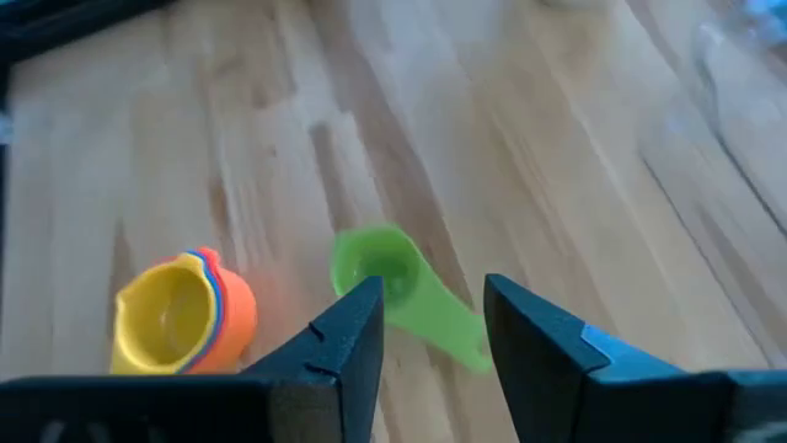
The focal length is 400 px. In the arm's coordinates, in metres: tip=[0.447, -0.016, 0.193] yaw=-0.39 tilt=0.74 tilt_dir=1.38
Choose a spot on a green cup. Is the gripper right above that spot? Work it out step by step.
Green cup: at (400, 289)
Where the gripper would land: (463, 338)
Error right in the picture ≈ -0.046 m
Error up in the picture ≈ 0.037 m
Picture right, in the arm's axes = (cos(yaw), sin(yaw)) = (cos(-0.39), sin(-0.39)) = (0.925, -0.380)
Picture up, in the arm's axes = (-sin(yaw), cos(yaw)) = (0.380, 0.925)
Move = error right × picture right + error up × picture up = -0.046 × (0.925, -0.380) + 0.037 × (0.380, 0.925) = (-0.028, 0.052) m
New position = tip + move = (0.447, -0.016) + (-0.028, 0.052) = (0.419, 0.036) m
Length of the move = √((-0.028)² + 0.052²) = 0.059 m
Lined up (within 0.02 m)? 0.059 ≥ 0.02, so no
